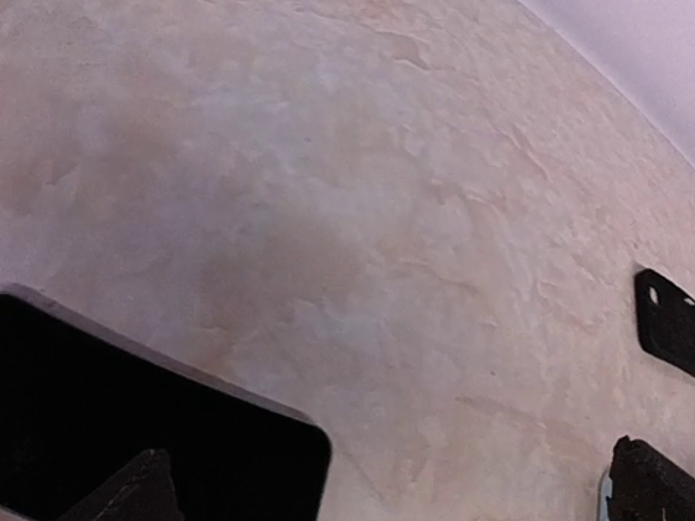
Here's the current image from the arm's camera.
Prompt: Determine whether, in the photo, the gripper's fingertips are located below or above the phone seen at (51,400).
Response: below

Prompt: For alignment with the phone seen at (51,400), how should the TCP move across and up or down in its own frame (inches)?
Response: left by 4.5 in, down by 1.1 in

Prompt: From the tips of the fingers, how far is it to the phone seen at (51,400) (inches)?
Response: 4.9 in

